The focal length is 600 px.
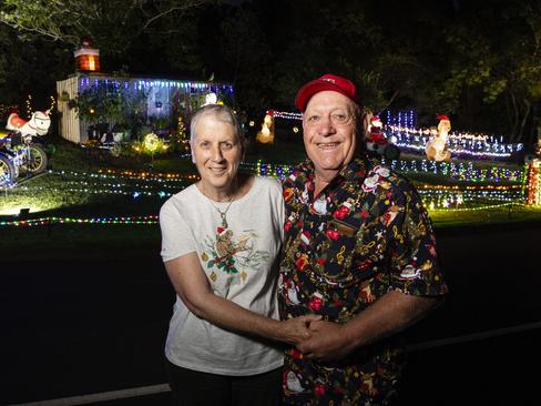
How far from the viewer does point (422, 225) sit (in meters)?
2.28

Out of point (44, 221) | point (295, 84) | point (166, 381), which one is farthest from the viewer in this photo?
point (295, 84)

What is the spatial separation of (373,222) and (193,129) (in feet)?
2.88

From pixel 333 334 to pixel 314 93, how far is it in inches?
38.2

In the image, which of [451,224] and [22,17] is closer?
[451,224]

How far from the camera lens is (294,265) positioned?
8.01 ft

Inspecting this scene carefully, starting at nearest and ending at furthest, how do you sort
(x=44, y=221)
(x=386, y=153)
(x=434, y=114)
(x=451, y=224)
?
1. (x=44, y=221)
2. (x=451, y=224)
3. (x=386, y=153)
4. (x=434, y=114)

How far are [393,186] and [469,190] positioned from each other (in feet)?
64.8

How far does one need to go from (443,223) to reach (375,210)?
1217cm

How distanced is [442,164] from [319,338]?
26.6m

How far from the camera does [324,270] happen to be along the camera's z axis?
7.58 feet

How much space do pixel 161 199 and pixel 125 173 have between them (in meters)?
1.79

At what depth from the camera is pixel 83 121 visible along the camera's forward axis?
21601 millimetres

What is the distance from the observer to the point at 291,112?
3533cm

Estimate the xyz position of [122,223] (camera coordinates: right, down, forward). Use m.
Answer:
(-3.12, 0.43, 12.55)

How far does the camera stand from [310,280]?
93.5 inches

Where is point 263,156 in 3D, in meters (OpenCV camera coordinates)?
(-0.30, -1.91, 24.93)

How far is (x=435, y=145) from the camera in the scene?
78.4ft

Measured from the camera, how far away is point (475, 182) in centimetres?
2421

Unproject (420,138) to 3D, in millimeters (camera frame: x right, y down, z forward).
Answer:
(8238, -3563, 33394)

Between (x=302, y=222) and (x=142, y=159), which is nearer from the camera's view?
(x=302, y=222)

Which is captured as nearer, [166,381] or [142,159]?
[166,381]

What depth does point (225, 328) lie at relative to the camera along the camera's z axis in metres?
2.46
